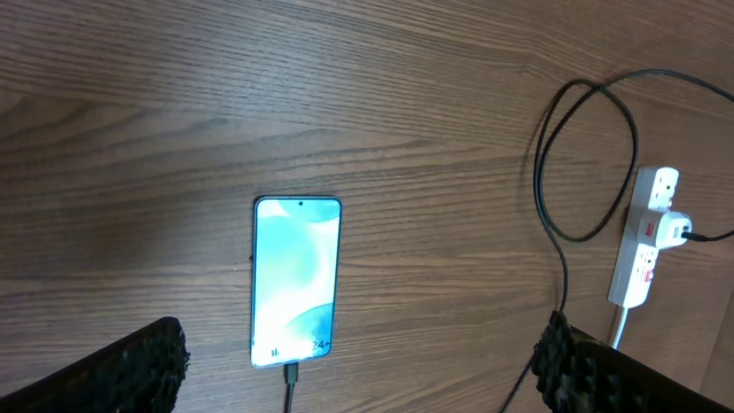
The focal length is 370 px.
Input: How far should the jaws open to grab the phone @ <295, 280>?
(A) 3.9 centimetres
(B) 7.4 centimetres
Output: (B)
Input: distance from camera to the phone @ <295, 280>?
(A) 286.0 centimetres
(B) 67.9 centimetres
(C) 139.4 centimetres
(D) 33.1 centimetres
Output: (D)
